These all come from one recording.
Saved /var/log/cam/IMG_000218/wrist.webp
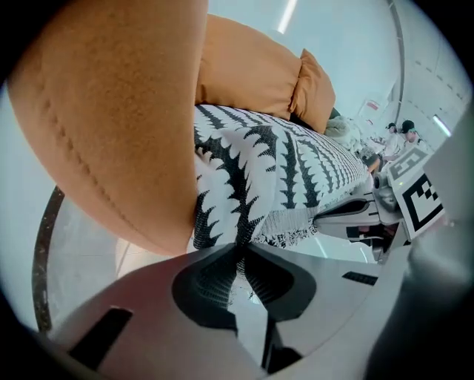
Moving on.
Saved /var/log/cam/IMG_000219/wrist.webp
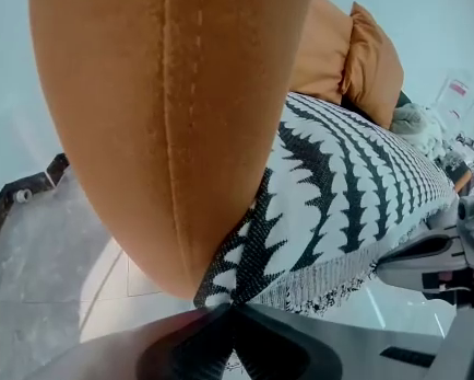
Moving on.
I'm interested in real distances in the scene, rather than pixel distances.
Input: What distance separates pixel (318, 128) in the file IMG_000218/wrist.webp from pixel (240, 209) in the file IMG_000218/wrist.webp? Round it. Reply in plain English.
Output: About 33 in apart.
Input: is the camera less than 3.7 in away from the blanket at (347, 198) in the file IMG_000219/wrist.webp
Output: No
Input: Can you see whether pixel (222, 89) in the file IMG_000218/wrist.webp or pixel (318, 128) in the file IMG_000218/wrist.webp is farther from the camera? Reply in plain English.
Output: Pixel (318, 128) in the file IMG_000218/wrist.webp is farther.
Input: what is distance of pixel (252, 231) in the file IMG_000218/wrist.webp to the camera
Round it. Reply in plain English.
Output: About 4 in.
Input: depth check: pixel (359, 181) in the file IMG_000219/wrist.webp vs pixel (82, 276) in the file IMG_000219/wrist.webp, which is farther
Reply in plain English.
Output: Pixel (82, 276) in the file IMG_000219/wrist.webp is deeper.
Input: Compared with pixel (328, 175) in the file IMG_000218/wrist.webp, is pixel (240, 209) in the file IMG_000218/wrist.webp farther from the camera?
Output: No
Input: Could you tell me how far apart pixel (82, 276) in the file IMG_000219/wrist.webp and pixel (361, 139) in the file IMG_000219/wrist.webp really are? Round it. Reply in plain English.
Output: That's roughly 25 in.
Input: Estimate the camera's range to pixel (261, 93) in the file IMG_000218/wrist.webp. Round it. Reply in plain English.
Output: About 14 in.
